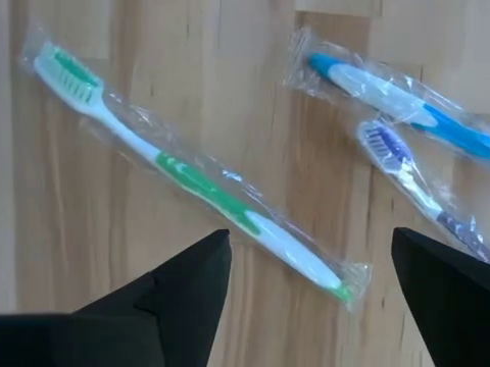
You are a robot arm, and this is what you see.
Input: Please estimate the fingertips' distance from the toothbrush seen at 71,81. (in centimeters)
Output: 13.0 centimeters
